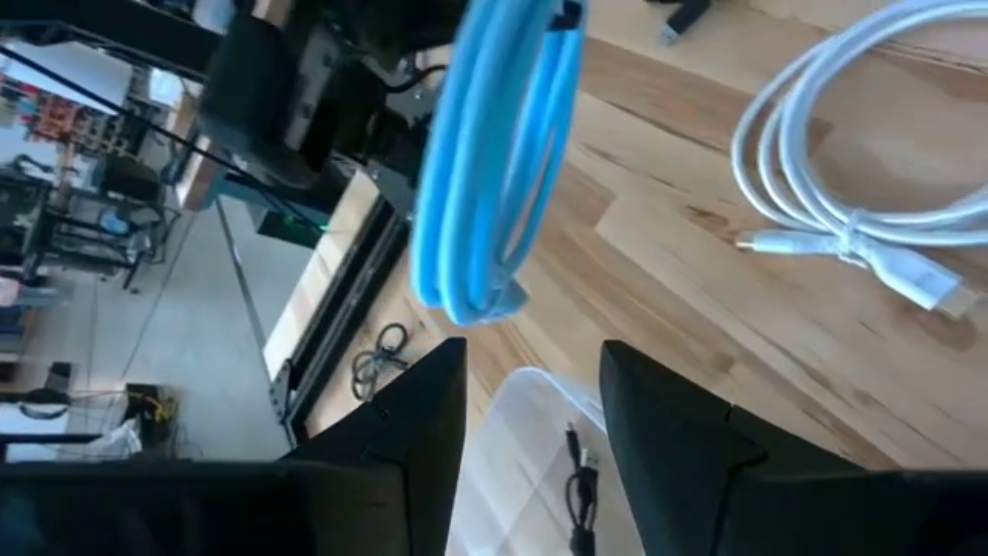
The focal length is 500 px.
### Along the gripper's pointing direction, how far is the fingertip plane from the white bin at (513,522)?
About 20.0 centimetres along the axis.

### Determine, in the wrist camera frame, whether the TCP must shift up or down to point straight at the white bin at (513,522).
Looks like down.

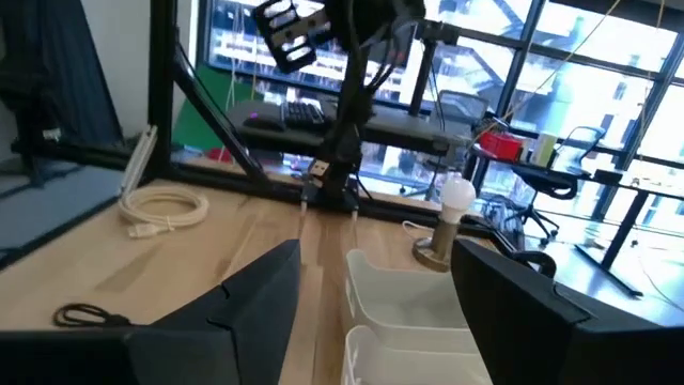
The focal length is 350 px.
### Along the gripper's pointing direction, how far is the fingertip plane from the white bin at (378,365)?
About 15.3 centimetres along the axis.

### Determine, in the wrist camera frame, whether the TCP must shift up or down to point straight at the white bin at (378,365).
Looks like down.

